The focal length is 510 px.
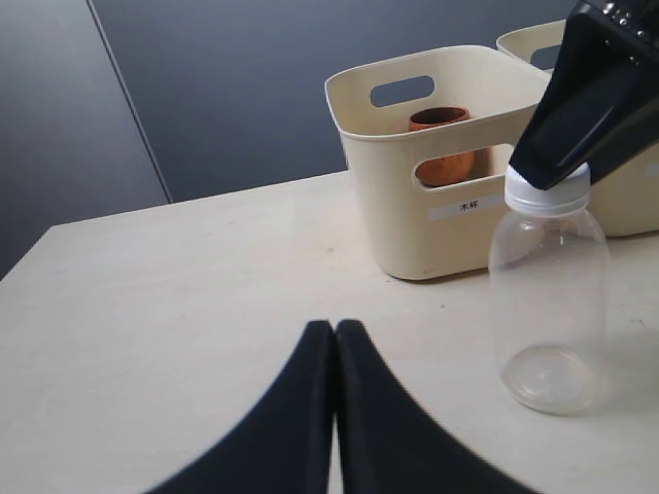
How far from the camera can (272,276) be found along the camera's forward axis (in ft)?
1.739

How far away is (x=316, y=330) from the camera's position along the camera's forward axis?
11.0 centimetres

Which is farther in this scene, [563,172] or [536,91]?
[536,91]

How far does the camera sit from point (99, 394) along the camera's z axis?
42.4 centimetres

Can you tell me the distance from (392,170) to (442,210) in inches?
2.27

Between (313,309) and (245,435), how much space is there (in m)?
0.402

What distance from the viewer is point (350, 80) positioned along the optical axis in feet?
1.966

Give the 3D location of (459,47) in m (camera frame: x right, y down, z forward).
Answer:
(0.157, -0.210, 0.607)

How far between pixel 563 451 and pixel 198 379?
0.270 m

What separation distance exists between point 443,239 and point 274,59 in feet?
2.322

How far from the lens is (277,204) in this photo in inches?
26.70

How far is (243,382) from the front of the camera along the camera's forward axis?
0.405 metres

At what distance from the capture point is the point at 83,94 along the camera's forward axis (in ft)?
3.380

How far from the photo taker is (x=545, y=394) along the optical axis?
12.84 inches

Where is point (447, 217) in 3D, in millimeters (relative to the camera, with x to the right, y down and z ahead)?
(103, -6, 434)

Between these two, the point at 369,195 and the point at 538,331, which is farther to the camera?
the point at 369,195

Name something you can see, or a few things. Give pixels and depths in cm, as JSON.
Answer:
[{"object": "cap", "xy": [548, 195], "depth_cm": 26.9}, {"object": "brown wooden cup", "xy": [448, 169], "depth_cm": 56.9}, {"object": "bottle", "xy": [545, 298], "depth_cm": 29.7}]
